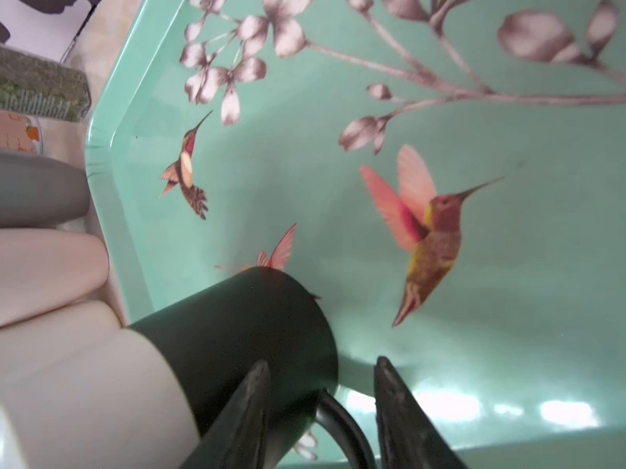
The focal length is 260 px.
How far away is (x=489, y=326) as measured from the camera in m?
0.099

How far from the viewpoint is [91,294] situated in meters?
0.317

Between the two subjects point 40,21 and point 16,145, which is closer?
point 40,21

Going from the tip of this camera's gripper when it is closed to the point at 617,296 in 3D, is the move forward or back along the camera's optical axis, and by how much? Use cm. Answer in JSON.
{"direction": "back", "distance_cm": 1.7}

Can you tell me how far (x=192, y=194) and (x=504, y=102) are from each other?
0.606 feet

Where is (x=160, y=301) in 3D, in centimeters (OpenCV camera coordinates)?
(-12.9, 5.3, 23.0)

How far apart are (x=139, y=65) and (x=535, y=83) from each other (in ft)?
0.839

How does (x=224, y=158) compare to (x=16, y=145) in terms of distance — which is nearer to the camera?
(x=224, y=158)

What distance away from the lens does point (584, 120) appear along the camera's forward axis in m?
0.078

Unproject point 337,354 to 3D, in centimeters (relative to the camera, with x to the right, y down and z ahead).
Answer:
(1.3, 5.7, 13.7)

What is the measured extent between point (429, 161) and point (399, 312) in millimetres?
62

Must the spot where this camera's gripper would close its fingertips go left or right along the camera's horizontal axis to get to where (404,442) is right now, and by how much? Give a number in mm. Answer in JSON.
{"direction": "right", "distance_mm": 21}

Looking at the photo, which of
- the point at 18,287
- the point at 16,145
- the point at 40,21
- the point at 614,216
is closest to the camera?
the point at 614,216

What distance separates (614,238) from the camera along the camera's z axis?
0.078 m

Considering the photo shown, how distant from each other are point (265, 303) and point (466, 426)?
0.315 ft

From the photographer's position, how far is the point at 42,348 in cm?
23.3

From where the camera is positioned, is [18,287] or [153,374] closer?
[153,374]

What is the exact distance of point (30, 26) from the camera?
30.7 cm

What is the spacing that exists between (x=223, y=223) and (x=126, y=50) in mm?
151

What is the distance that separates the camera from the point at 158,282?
0.229 m

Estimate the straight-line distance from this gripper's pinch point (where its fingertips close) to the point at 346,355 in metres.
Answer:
0.042

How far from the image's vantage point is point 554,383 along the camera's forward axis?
9.1 cm

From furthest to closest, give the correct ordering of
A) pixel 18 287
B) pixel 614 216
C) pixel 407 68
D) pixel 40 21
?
pixel 40 21 > pixel 18 287 > pixel 407 68 > pixel 614 216

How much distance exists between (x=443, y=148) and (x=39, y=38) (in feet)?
1.599

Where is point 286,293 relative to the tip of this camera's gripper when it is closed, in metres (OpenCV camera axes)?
(-0.015, -0.018, 0.039)

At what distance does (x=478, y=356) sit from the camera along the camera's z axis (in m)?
0.102

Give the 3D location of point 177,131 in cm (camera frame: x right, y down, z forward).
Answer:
(-10.0, -7.1, 19.3)
